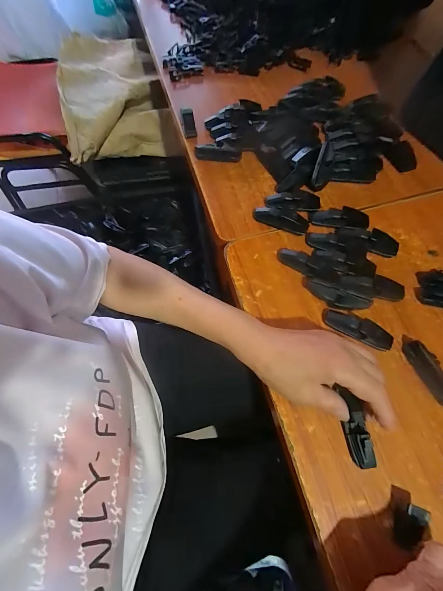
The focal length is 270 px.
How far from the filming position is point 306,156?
0.405 metres

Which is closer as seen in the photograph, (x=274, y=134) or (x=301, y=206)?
(x=301, y=206)

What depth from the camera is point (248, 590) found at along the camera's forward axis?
1.688 ft

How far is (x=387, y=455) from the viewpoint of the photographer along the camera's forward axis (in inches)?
11.53

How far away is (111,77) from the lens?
722 mm

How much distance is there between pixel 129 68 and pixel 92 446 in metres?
1.025

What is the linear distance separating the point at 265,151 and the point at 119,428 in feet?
1.418

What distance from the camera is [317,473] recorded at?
0.281m

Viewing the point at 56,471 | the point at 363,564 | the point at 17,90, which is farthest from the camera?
the point at 17,90

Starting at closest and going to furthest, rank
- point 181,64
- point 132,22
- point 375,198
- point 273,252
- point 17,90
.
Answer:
point 273,252 < point 375,198 < point 181,64 < point 17,90 < point 132,22

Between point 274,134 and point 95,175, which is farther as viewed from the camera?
point 95,175

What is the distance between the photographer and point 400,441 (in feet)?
0.985

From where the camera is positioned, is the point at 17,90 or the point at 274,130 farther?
the point at 17,90

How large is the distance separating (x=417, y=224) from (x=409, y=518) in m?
0.346

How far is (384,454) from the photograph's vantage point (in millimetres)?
293

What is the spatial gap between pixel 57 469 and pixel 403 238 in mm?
464

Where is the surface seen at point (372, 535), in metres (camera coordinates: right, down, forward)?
(0.135, 0.221, 0.269)

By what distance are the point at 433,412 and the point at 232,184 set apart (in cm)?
37.2

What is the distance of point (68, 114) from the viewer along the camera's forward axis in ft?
2.235

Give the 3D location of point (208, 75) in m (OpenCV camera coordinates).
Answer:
(-0.030, -0.428, 0.504)

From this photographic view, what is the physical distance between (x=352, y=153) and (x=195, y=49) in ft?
1.229

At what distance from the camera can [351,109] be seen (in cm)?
45.4

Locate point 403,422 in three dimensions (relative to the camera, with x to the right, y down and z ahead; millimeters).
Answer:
(188, 132, 307)
